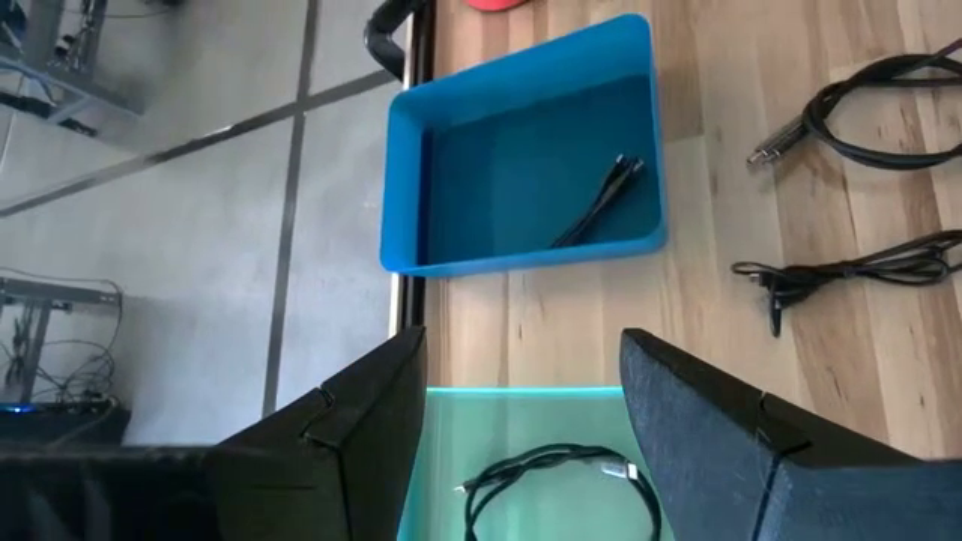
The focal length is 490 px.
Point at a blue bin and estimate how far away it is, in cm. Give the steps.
Pixel: (513, 132)
Edge pixels: (386, 163), (658, 132)
Apparent span = sqrt((658 - 386)^2 + (163 - 132)^2) = 274 px
Physical span: about 25.7 cm
Distance from the camera = focal length * physical span / apparent span = 490 * 25.7 / 274 = 46.0 cm
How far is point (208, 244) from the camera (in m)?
2.384
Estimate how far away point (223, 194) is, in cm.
241.3
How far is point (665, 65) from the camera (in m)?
0.429
